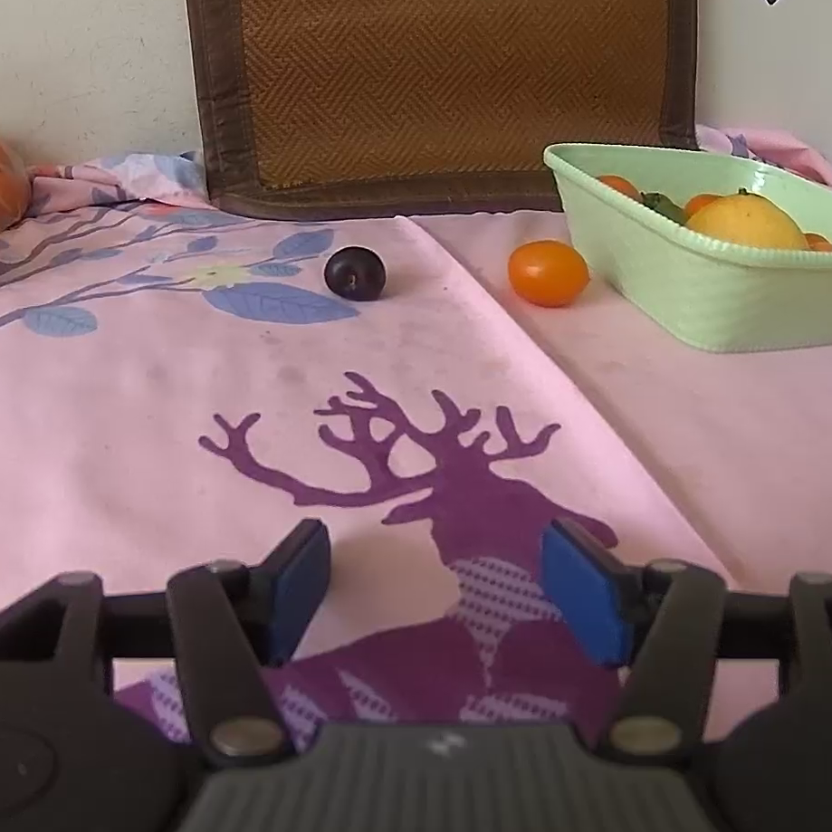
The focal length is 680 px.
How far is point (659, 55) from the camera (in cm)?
48.0
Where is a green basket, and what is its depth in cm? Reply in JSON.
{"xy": [729, 288], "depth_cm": 24.6}
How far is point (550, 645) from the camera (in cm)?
14.9
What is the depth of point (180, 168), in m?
0.415
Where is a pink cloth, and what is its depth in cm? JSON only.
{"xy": [66, 478], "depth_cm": 18.0}
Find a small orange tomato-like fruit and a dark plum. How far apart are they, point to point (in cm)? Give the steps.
Small orange tomato-like fruit: at (547, 272), depth: about 28.7 cm
Dark plum: at (354, 272), depth: about 28.3 cm
Gap across the image: about 8.2 cm
Depth gap = 28.7 - 28.3 = 0.4 cm
Total distance = sqrt(gap across the image^2 + depth gap^2) = sqrt(8.2^2 + 0.4^2) = 8.2 cm
